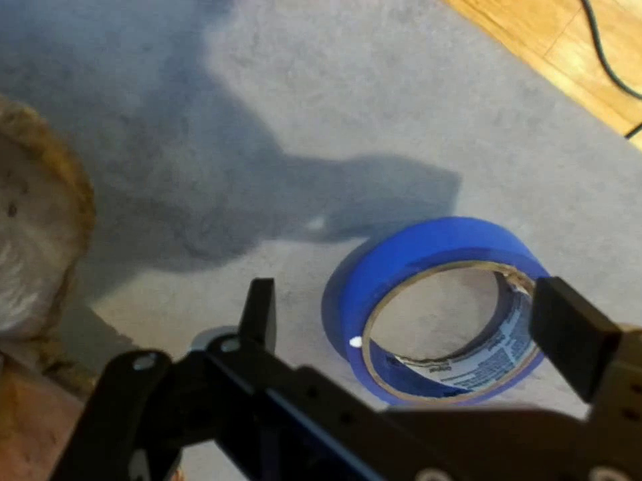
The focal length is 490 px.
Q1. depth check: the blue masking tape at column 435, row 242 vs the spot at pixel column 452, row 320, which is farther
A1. That's the spot at pixel column 452, row 320.

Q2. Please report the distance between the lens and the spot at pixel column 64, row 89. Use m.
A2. I'd estimate 0.170m.

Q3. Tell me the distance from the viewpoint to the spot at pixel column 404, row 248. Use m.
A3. It's 0.206m away.

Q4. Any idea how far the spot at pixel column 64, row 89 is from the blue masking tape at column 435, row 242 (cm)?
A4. ~15.0cm

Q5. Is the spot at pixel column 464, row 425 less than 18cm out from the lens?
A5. yes

